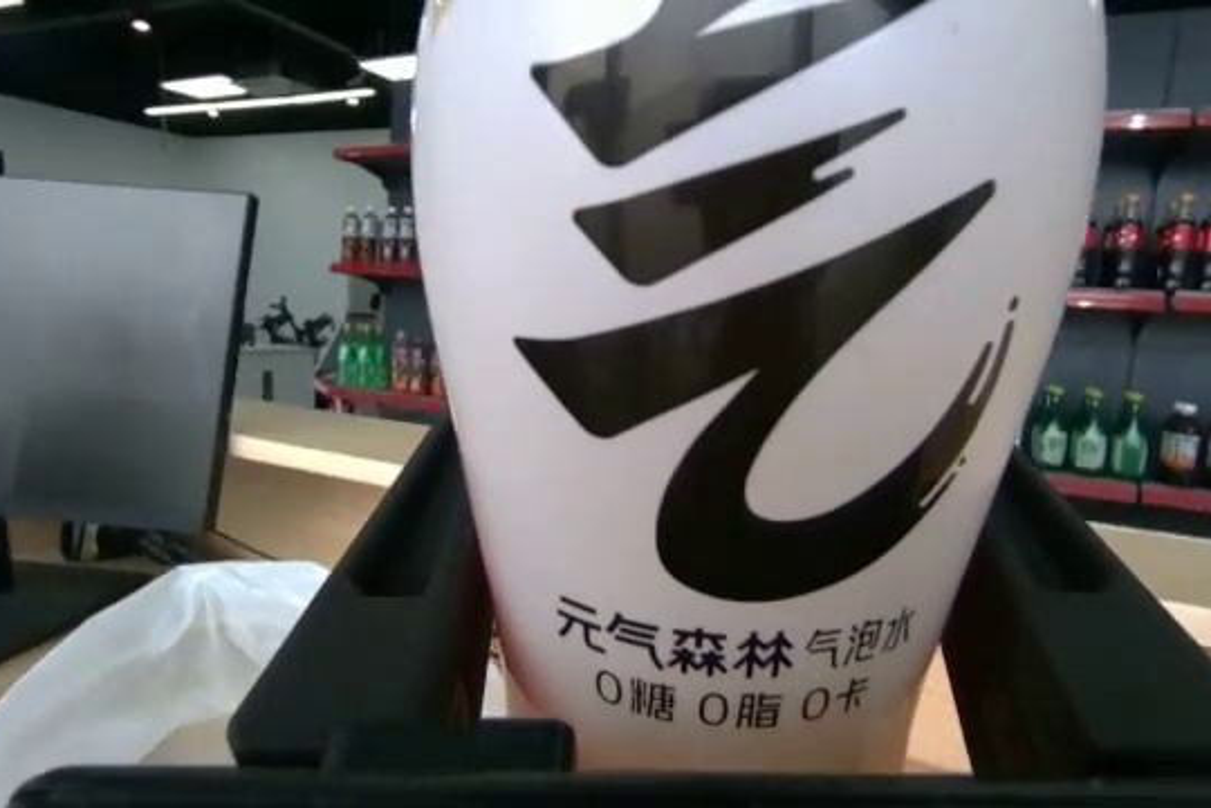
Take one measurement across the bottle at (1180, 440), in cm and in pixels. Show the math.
Actual span ≈ 17.1 cm
Endpoints: (1177, 483), (1184, 403)
Span in the image = √((1184 - 1177)² + (483 - 403)²) = 80 px
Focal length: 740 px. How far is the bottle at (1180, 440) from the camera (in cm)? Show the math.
Depth = focal length × actual span / span in the image = 740 × 17.1 / 80 = 158.2 cm
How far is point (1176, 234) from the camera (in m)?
1.482
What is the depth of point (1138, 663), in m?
0.070
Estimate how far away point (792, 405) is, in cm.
6.2
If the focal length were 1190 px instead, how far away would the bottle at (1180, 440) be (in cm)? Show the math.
Depth = focal length × actual span / span in the image = 1190 × 17.1 / 80 = 254.4 cm
